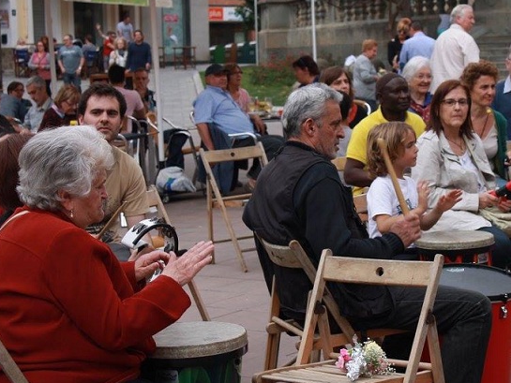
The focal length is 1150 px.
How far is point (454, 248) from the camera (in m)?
5.766
